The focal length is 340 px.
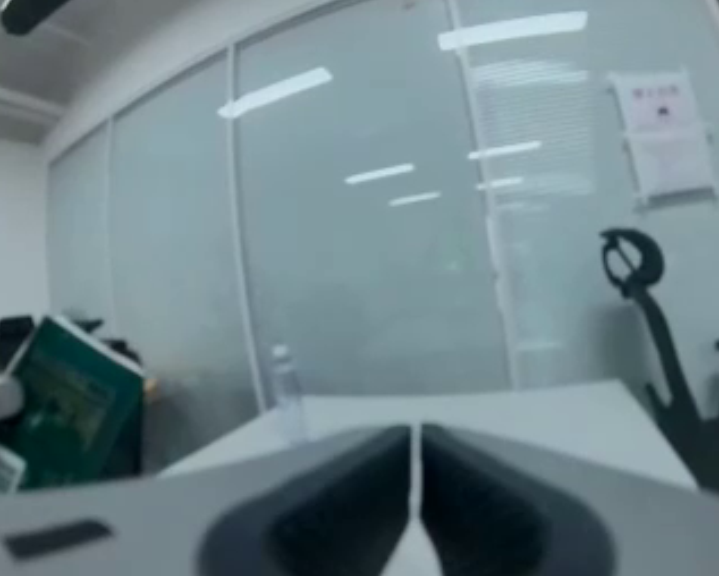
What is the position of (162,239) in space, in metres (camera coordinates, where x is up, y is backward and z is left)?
(0.250, -1.755, 1.079)

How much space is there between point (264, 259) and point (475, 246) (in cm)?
89.7

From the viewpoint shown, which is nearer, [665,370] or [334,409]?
[665,370]

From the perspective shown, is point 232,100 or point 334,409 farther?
point 232,100

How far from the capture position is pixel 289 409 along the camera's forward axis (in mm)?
787

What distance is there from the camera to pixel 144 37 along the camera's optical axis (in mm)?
1855

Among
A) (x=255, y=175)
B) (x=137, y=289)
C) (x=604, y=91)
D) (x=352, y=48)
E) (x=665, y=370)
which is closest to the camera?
(x=665, y=370)

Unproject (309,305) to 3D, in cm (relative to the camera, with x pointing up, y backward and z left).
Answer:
(-7.1, -141.3, 20.6)

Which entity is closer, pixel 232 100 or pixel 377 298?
pixel 377 298

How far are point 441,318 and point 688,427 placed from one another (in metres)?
0.826

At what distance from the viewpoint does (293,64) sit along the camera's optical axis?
1.385 metres

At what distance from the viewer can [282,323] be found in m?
1.474

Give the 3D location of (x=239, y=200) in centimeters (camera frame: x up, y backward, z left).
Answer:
(39.5, -152.7, 56.1)

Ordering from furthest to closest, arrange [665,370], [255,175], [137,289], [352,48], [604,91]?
[137,289]
[255,175]
[352,48]
[604,91]
[665,370]

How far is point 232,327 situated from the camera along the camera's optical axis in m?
1.585

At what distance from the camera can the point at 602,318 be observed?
3.204 feet

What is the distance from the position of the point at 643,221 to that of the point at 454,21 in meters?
1.054

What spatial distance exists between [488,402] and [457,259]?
0.529m

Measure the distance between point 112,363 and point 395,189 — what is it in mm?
1141

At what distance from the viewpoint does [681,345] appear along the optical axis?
864 millimetres

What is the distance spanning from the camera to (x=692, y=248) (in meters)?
0.827

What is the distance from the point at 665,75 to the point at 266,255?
69.35 inches

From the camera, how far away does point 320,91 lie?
4.380 feet
